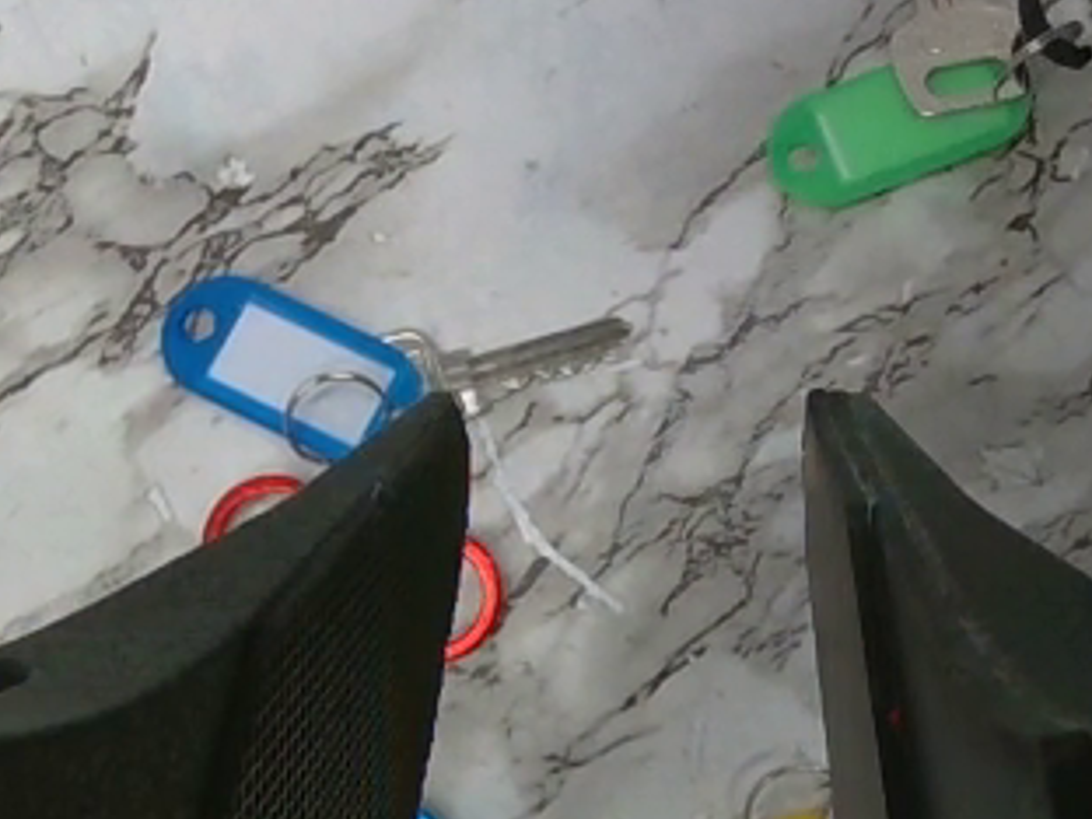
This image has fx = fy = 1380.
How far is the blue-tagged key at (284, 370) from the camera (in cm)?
23.0
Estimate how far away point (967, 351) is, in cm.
24.2
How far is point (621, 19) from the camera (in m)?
0.255
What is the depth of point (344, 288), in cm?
24.3
